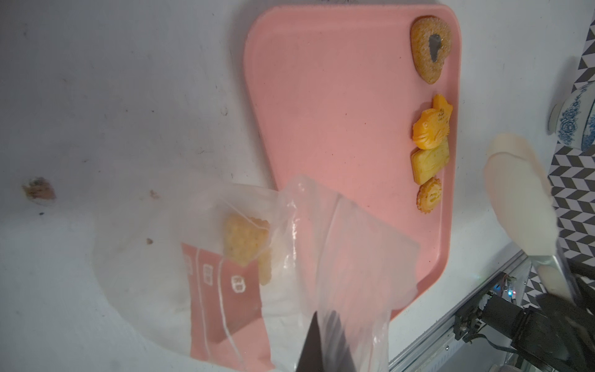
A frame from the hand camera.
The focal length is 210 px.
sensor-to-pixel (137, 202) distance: 125 millimetres.
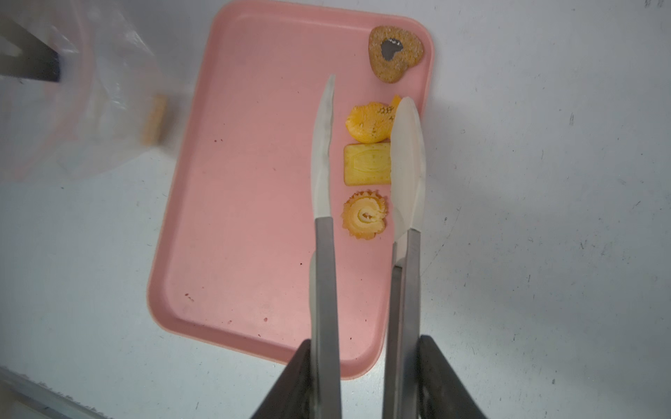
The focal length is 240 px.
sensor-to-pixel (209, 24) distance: 255 millimetres.
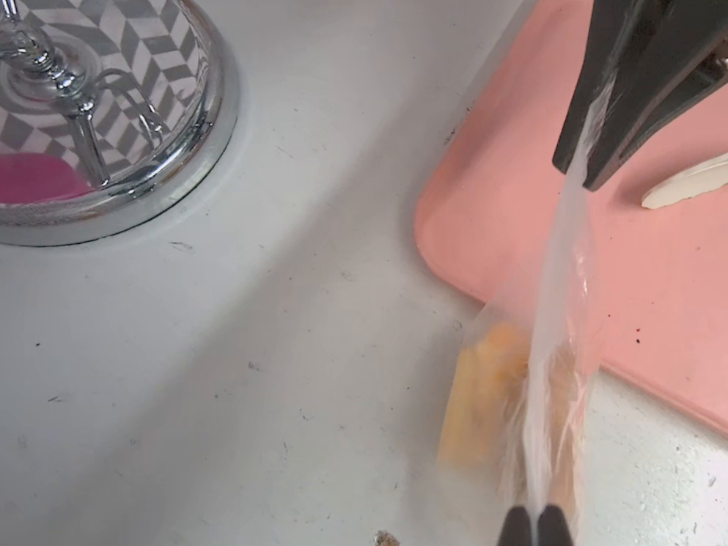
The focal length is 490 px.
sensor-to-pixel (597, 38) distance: 138 millimetres.
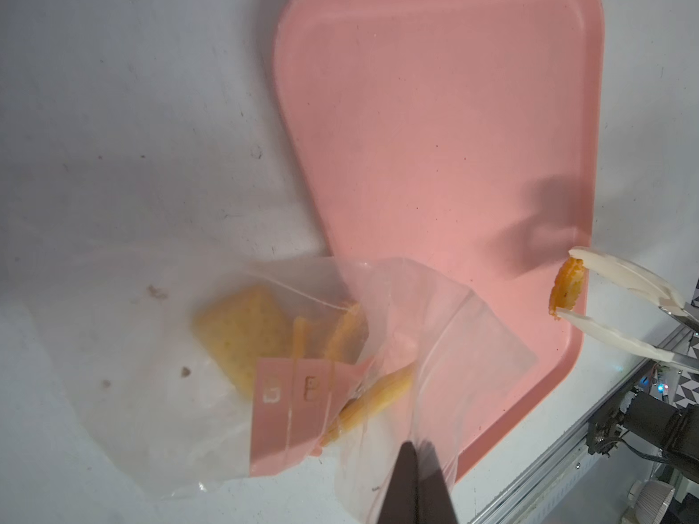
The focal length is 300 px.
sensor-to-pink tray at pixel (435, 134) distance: 163 millimetres.
